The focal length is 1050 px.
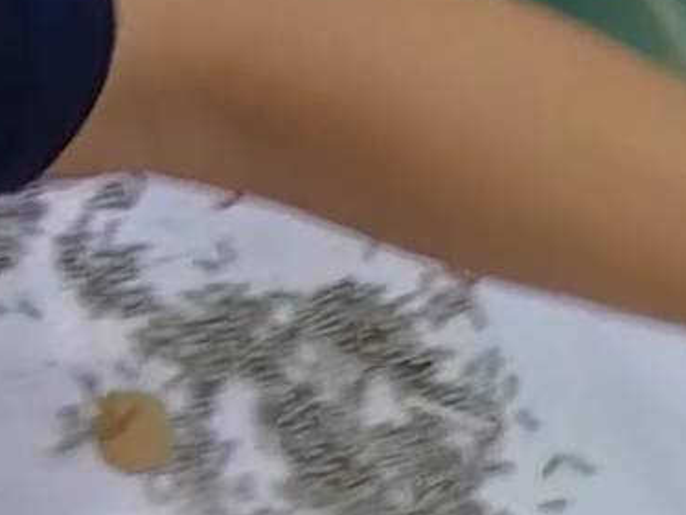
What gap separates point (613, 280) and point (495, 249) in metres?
0.027

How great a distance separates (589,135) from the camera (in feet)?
0.700

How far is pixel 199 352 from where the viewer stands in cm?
37.0

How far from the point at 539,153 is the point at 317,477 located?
0.583ft

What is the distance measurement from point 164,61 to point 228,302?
18.2 centimetres

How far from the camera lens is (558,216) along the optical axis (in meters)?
0.227

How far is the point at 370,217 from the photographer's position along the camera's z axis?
0.803 ft

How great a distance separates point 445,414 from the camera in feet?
1.218

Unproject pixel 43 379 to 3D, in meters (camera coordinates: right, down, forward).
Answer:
(-0.105, 0.043, 0.362)

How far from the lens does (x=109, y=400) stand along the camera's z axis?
360 mm

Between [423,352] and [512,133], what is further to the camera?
[423,352]

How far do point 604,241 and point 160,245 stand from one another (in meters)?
0.201

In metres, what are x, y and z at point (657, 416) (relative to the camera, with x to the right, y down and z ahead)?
(0.111, 0.057, 0.378)

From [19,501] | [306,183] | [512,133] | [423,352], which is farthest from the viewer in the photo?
[423,352]

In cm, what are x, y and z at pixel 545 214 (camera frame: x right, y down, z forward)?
(4.3, -0.9, 22.7)

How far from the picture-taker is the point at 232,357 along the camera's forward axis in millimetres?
370

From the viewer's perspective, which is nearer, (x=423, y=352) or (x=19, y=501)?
(x=19, y=501)

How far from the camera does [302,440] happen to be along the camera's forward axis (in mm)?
360

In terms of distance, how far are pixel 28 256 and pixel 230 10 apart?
0.202 metres

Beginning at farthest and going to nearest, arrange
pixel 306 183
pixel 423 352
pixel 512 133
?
pixel 423 352 → pixel 306 183 → pixel 512 133

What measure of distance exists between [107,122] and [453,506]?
20.3cm

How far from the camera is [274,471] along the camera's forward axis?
356mm

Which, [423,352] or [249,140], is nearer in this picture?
[249,140]
